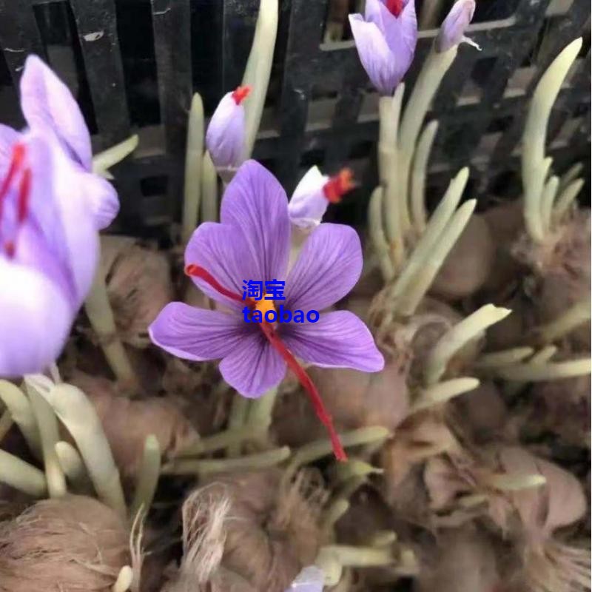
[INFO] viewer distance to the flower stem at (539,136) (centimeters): 42.0
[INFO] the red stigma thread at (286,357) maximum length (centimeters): 6.5
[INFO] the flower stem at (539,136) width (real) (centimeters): 0.7
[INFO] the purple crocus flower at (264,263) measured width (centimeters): 5.9
